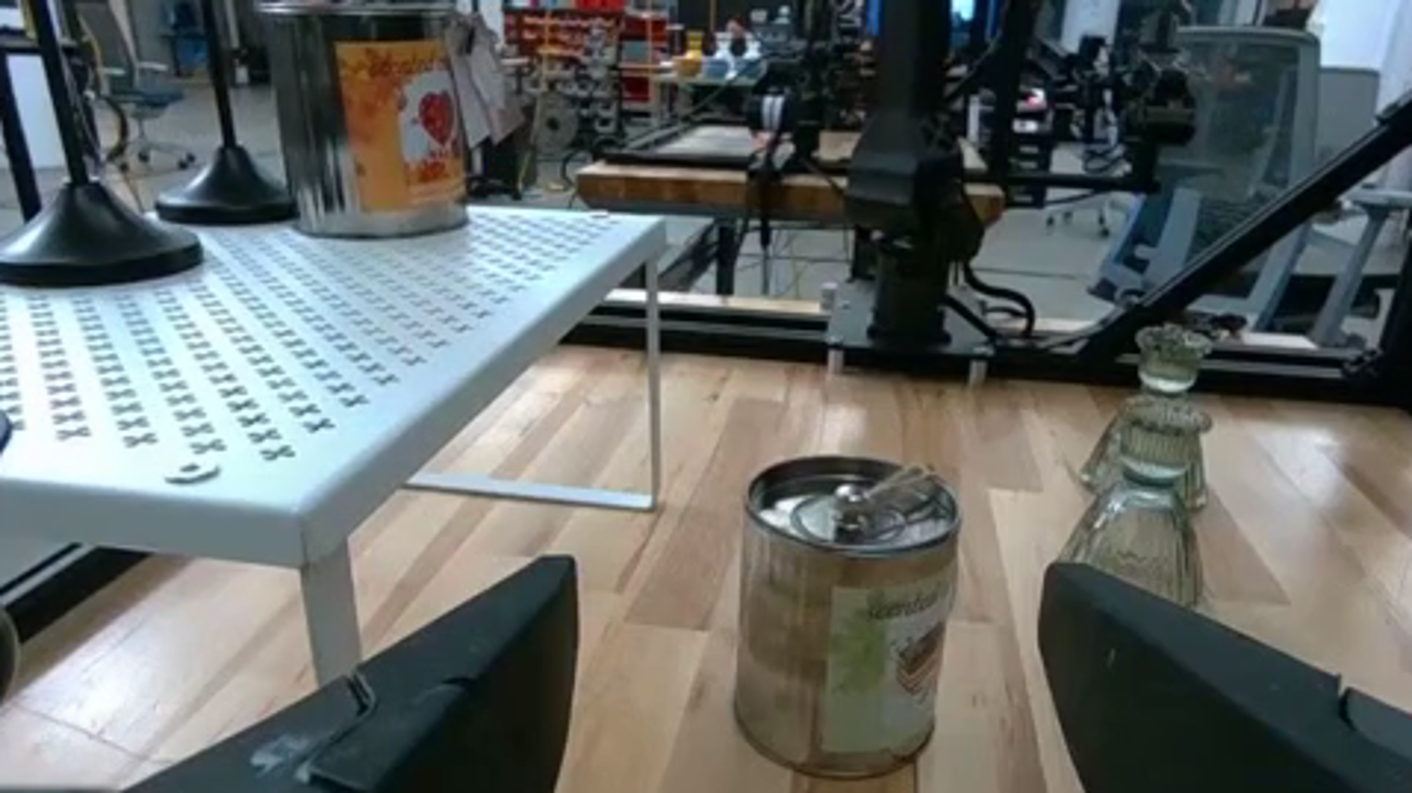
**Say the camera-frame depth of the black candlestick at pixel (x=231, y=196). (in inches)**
approx. 17.0 in

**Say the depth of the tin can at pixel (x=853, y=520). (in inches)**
approx. 12.4 in

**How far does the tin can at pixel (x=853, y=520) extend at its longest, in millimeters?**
approx. 111 mm

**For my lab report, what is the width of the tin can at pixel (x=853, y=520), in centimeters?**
approx. 6.8 cm

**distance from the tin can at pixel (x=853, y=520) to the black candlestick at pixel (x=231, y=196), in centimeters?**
approx. 32.3 cm

